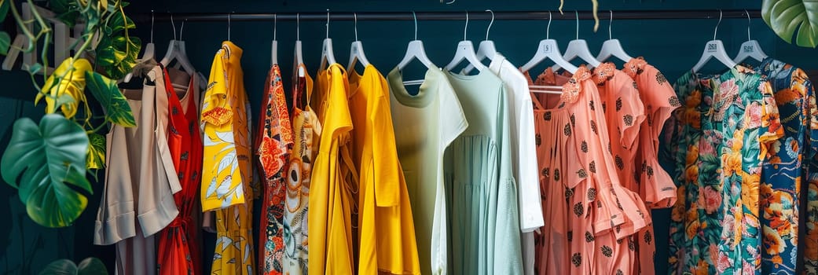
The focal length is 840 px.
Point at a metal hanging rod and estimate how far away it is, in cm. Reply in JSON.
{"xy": [432, 15], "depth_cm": 288.7}
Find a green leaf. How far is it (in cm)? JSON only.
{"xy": [111, 99], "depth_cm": 203.6}
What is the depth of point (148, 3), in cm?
322.6
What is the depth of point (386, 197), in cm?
262.3
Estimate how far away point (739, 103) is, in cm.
282.6
